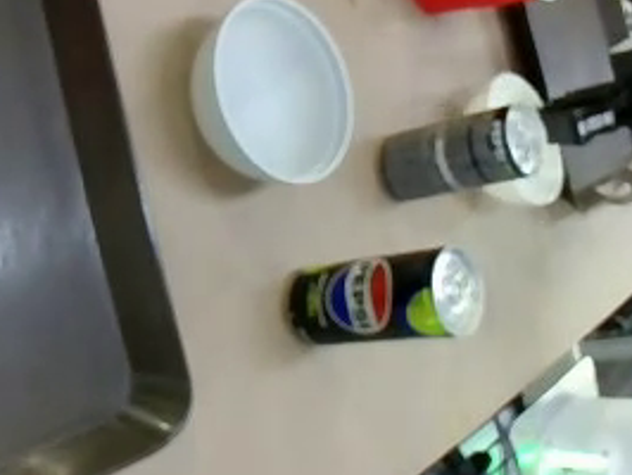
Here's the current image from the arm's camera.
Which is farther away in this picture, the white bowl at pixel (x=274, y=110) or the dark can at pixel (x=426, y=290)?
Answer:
white bowl
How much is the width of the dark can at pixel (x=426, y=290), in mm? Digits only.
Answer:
47
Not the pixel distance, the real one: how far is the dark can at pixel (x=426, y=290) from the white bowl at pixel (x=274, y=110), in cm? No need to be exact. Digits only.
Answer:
16
